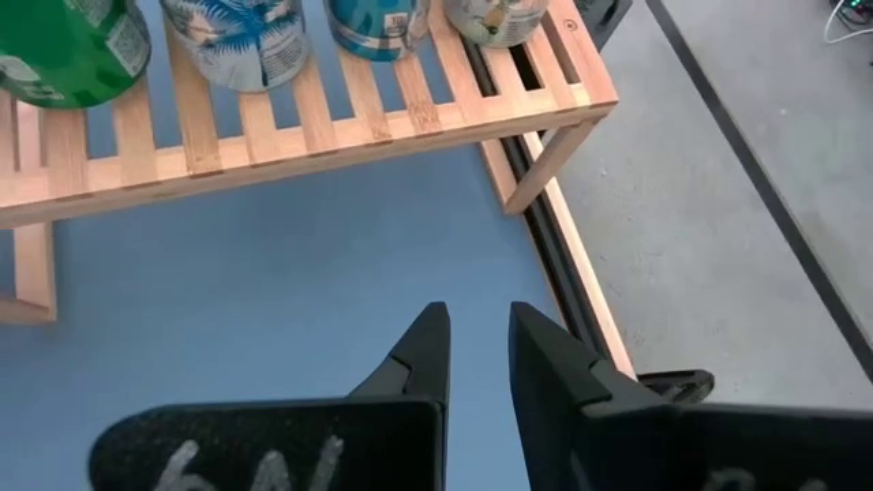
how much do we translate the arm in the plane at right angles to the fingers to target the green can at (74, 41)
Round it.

Left: 15 centimetres, then up: 7 centimetres.

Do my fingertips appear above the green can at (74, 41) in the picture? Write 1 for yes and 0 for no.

0.

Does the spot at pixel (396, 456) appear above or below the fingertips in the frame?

Below.

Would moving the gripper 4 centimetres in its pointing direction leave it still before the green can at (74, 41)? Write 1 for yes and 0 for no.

1

